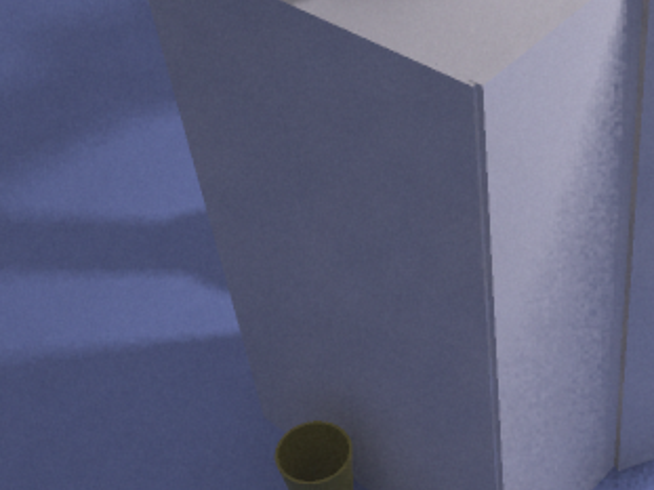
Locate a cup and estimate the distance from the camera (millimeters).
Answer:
[316, 461], 1171 millimeters

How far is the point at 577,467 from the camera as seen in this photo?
1.100 metres

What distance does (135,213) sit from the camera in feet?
5.043

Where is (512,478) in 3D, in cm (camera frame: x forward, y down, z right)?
(99.9, 19.2, 15.2)

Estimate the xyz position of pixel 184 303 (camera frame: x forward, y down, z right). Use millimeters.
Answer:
(1412, 68, -162)

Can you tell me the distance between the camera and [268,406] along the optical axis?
125.0 centimetres

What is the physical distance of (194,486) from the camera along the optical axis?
48.17 inches

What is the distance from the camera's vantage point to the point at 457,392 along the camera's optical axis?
948mm

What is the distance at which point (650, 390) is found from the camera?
1092mm

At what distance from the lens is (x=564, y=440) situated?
3.440 ft

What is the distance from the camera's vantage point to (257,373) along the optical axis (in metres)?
1.217
